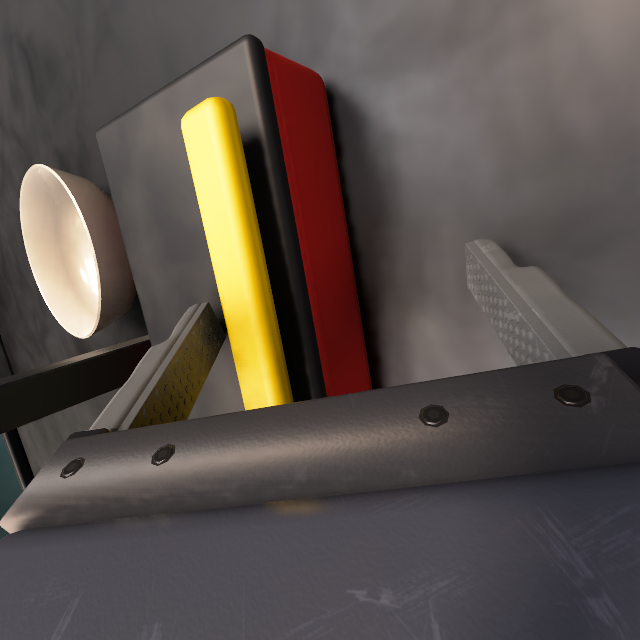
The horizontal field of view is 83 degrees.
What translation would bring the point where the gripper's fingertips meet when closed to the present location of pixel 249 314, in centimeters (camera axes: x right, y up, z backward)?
(-3.1, -0.9, 2.6)

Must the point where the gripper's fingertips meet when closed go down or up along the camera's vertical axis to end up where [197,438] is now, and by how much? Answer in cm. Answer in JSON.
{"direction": "down", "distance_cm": 3.4}

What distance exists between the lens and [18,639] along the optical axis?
0.047 meters

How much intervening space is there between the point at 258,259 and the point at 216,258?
0.017 m

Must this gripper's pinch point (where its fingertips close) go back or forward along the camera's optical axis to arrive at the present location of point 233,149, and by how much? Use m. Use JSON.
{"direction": "back", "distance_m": 0.036}

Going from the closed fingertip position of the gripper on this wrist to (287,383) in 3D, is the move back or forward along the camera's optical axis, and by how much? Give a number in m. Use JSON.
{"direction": "back", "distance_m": 0.018}

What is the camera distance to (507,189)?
137mm

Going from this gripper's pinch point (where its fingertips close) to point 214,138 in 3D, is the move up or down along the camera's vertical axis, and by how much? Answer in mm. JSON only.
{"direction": "up", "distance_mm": 48}

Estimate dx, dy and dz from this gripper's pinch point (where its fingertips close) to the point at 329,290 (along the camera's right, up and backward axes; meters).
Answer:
(-0.002, 0.002, -0.006)

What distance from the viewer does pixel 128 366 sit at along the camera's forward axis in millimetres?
231

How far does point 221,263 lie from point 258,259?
0.047ft

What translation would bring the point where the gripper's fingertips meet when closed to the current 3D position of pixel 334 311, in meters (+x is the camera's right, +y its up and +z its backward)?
(0.001, -0.007, -0.009)

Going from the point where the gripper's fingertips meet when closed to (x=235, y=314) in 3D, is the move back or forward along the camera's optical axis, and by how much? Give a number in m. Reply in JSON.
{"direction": "back", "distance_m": 0.022}

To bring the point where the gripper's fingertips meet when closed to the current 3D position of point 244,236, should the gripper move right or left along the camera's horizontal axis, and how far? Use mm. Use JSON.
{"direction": "left", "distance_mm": 32}

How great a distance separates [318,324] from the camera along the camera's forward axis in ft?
0.512

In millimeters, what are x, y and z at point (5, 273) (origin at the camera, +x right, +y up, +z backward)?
(-470, 69, -542)

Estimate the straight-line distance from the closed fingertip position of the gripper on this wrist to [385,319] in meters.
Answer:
0.039

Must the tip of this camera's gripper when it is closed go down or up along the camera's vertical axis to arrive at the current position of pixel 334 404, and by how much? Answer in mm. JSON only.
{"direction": "down", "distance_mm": 27}

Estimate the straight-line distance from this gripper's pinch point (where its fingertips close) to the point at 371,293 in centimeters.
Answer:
3.4

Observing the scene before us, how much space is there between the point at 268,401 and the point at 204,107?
4.02 inches
